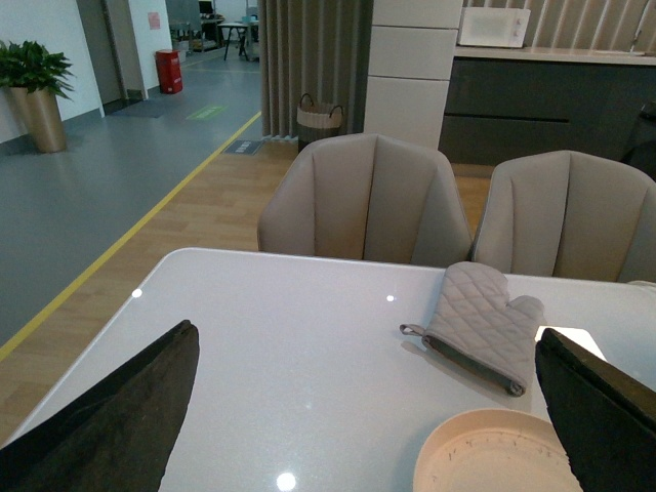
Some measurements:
<question>Range to the plate at (490, 450), in centimeters?</question>
<answer>43.4</answer>
<question>What left-right shift would put the TCP in line with the plate at (490, 450), in centimeters? Count left as positive.</question>
<answer>-16.6</answer>
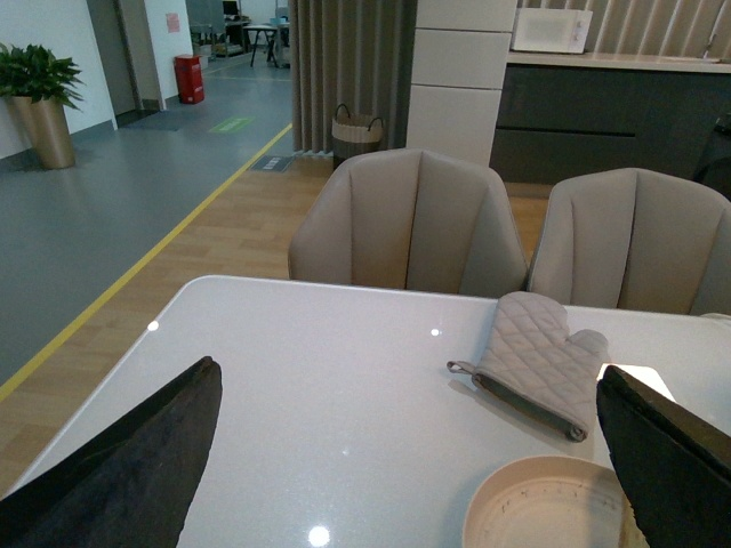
<question>Range to the plate at (541, 501), in centimeters?</question>
<answer>43.2</answer>
<question>What left-right shift would put the TCP in line with the plate at (541, 501), in centimeters? Count left as positive.</question>
<answer>-16.1</answer>
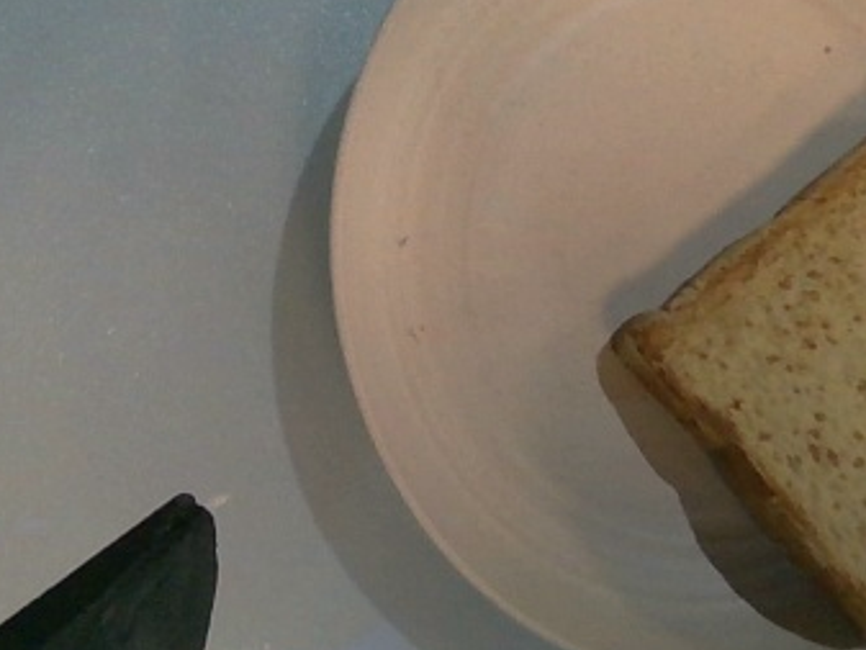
<question>Range to the plate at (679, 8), in centimeters?</question>
<answer>28.1</answer>
<question>What left-right shift would put the TCP in line with the plate, in centimeters? Use signs: + is left.</question>
<answer>-3.0</answer>
